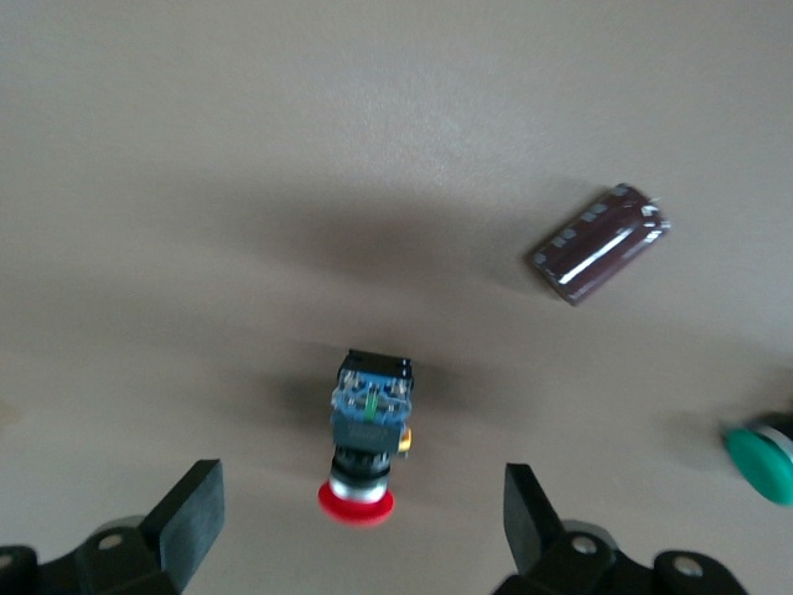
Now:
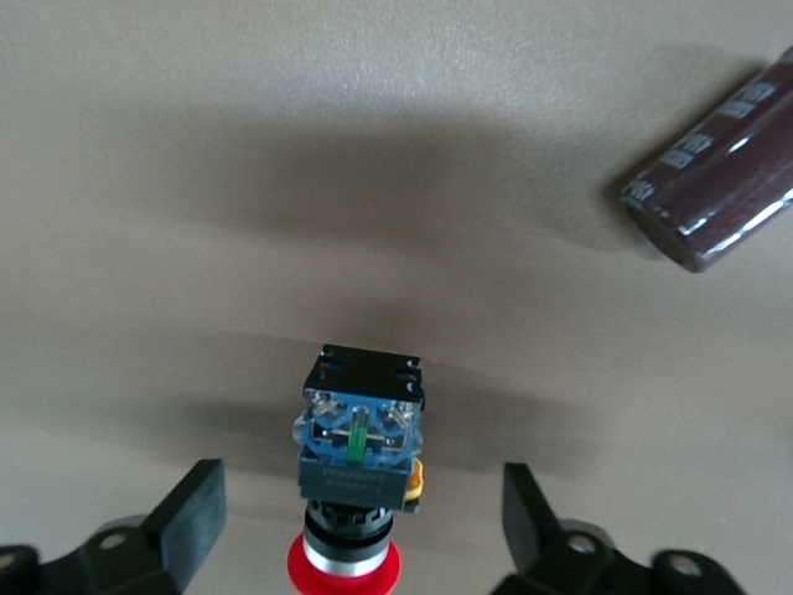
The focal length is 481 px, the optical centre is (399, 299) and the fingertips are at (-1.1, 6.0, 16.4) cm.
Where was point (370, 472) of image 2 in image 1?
[378, 427]
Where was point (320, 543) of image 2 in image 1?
[343, 476]
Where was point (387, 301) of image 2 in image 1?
[389, 320]
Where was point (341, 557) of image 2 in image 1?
[357, 486]
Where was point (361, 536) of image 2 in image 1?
[370, 472]
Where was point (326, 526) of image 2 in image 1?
[347, 465]
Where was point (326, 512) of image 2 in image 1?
[348, 455]
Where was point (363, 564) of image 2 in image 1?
[371, 492]
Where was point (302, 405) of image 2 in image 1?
[337, 381]
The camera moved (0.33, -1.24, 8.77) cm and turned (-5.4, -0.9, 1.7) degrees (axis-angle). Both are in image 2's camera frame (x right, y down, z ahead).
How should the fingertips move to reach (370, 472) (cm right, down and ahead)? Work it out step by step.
Same point in image 1: (378, 427)
Lens distortion: small
Without the rotation = (378, 427) rotated by (5.4, 0.9, -1.7) degrees = (389, 380)
Parallax in y = 380 - 472 = -92 px
Pixels from centre = 380 - 299 = 81 px
Depth = (focal length * move down - pixels from centre * move ahead) / parallax = (481 * (-1.24) - 81 * 8.77) / (-92) = (-596.44 - 710.37) / (-92) = -1306.81 / (-92) = 14.2 cm
Right of the camera = (x - centre x) * depth / focal length = (370 - 399) * 14.2 / 481 = -0.9 cm
Down from the camera = (y - centre y) * depth / focal length = (472 - 299) * 14.2 / 481 = 5.1 cm
From the fingertips = (right, down, depth) - fingertips = (-0.9, 5.1, 14.2) - (-1.1, 6.0, 16.4) = (0.2, -0.9, -2.2) cm
Would closing now pinch that exact spot? maybe
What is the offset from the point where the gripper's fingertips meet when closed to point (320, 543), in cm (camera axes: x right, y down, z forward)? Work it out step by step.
Same point in image 1: (343, 476)
Lens distortion: small
Without the rotation = (343, 476) rotated by (5.4, 0.9, -1.7) degrees = (357, 427)
Parallax in y = 427 - 543 = -116 px
Pixels from centre = 427 - 299 = 128 px
Depth = (focal length * move down - pixels from centre * move ahead) / parallax = (481 * (-1.24) - 128 * 8.77) / (-116) = (-596.44 - 1122.56) / (-116) = -1719 / (-116) = 14.8 cm
Right of the camera = (x - centre x) * depth / focal length = (320 - 399) * 14.8 / 481 = -2.4 cm
Down from the camera = (y - centre y) * depth / focal length = (543 - 299) * 14.8 / 481 = 7.5 cm
From the fingertips = (right, down, depth) - fingertips = (-2.4, 7.5, 14.8) - (-1.1, 6.0, 16.4) = (-1.3, 1.5, -1.6) cm
Would closing now pinch that exact spot? maybe
